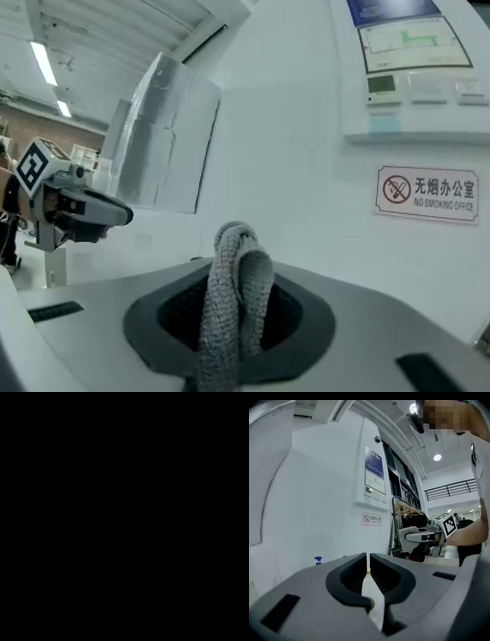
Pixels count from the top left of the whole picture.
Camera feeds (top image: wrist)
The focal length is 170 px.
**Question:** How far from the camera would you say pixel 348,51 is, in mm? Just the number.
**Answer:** 354

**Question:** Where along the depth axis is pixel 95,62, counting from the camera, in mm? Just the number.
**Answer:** 1384

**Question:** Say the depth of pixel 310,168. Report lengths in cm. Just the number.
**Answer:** 46.8

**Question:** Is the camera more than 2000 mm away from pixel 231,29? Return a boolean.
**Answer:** false

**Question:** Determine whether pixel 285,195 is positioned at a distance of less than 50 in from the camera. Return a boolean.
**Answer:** true

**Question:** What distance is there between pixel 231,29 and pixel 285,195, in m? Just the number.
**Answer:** 1.305

